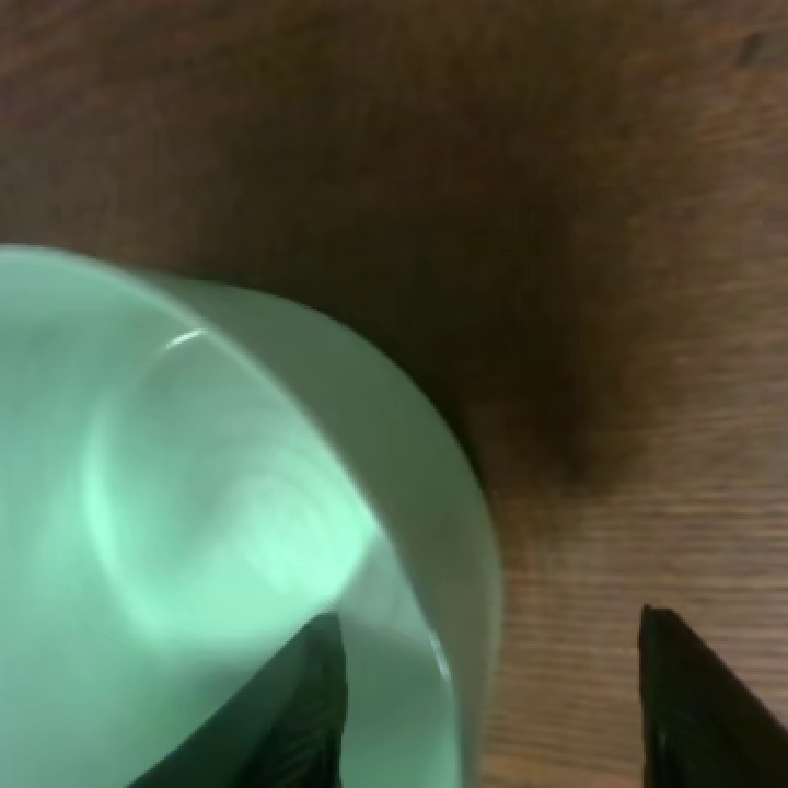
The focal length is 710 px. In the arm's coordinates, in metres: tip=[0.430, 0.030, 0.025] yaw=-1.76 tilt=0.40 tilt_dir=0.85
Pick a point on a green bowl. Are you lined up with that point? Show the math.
Green bowl: pixel (138, 471)
Spot straight below the gripper: (538, 552)
Offset right in the image ≈ -0.083 m
Offset up in the image ≈ 0.006 m
Image right, in the arm's axes = (cos(yaw), sin(yaw)) = (cos(-1.76), sin(-1.76)) = (-0.188, -0.982)
Image up, in the arm's axes = (-sin(yaw), cos(yaw)) = (0.982, -0.188)
Move = offset right × image right + offset up × image up = -0.083 × (-0.188, -0.982) + 0.006 × (0.982, -0.188) = (0.021, 0.080) m
New position = tip + move = (0.430, 0.030) + (0.021, 0.080) = (0.451, 0.110) m
Length of the move = √(0.021² + 0.080²) = 0.083 m
Lined up (within 0.02 m)? 0.083 ≥ 0.02, so no
